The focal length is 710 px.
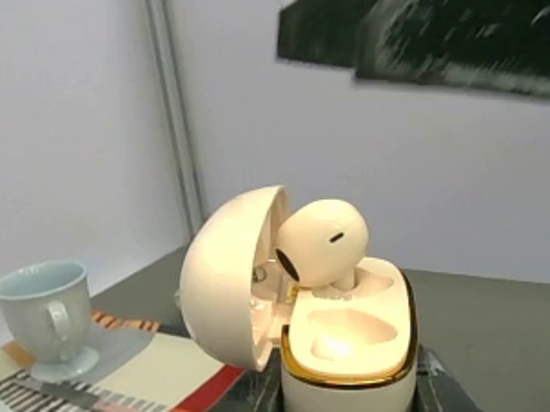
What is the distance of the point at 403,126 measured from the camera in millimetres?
843

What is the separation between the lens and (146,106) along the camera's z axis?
99.9 cm

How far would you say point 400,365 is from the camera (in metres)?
0.109

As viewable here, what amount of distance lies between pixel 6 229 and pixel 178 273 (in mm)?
210

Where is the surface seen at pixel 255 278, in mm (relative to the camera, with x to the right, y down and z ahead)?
(-3, 13, 129)

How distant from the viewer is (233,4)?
3.047ft

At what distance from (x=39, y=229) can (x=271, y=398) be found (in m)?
0.794

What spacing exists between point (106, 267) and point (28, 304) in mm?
301

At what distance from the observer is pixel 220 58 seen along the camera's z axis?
966mm

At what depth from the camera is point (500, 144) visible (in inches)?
30.91

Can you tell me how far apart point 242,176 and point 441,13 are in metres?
0.876

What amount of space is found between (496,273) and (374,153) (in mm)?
208

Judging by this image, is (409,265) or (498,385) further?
(409,265)

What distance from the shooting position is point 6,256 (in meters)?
0.825

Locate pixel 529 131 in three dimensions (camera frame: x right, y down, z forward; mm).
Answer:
(278, -81, 763)

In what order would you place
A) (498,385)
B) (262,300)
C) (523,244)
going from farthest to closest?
(523,244)
(498,385)
(262,300)

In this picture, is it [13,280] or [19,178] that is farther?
[19,178]

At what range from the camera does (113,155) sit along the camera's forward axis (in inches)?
37.42

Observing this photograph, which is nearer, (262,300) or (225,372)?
(262,300)

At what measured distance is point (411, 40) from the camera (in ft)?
0.439

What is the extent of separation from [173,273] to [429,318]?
361mm

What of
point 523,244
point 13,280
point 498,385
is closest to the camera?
point 498,385

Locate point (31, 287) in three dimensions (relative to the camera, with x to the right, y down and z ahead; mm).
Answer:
(-232, 80, 699)
